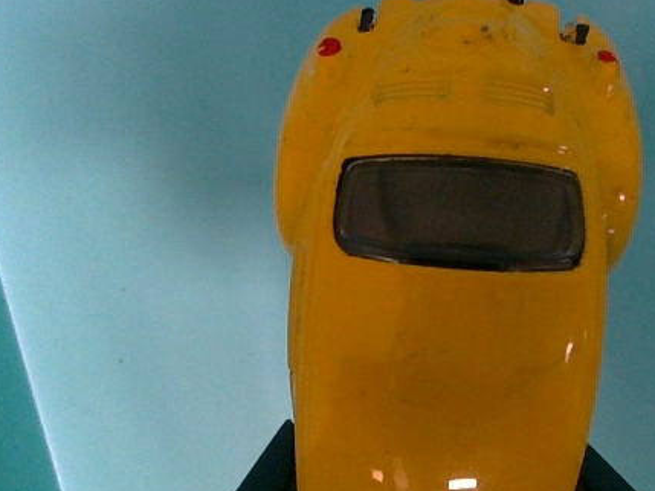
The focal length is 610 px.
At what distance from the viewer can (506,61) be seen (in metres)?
0.070

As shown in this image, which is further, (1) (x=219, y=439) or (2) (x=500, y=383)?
(1) (x=219, y=439)

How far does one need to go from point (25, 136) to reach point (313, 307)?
0.360 ft

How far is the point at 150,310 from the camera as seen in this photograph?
148mm

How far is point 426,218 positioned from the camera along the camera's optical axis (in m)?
0.065

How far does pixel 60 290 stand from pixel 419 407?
11.2cm

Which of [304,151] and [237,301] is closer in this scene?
[304,151]

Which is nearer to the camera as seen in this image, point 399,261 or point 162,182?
point 399,261

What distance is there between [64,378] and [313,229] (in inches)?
4.32

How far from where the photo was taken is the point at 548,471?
2.59 inches

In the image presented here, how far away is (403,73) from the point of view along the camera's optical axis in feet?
0.234

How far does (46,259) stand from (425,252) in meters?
0.114

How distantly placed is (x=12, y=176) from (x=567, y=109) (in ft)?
0.418

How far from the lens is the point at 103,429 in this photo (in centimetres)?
15.1

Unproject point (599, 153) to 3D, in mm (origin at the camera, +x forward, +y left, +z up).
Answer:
(74, -33, 11)

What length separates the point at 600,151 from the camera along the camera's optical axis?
0.243 ft

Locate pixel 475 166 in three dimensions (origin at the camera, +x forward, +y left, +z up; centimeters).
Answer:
(6.6, -1.6, 0.8)

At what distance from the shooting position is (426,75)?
7.1cm

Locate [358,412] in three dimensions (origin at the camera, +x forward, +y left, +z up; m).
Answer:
(0.066, -0.003, -0.019)

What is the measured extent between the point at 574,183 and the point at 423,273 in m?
0.019

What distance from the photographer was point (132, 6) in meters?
0.143
